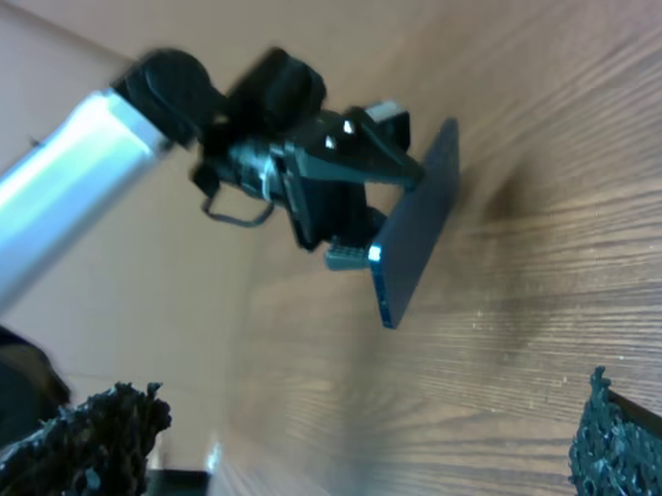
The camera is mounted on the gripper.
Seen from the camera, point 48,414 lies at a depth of 12 inches.
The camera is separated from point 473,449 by 14 inches.
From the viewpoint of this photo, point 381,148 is 12 inches away.
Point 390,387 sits 18 inches from the camera.
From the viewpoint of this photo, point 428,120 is 22 inches away.
